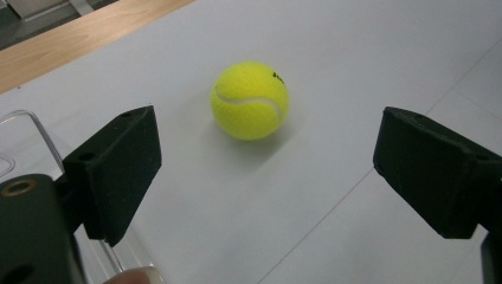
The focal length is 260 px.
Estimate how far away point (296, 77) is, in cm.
27.9
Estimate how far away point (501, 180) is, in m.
0.063
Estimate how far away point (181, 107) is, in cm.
25.8
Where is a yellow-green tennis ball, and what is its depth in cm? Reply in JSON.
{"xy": [250, 97], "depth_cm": 19.0}
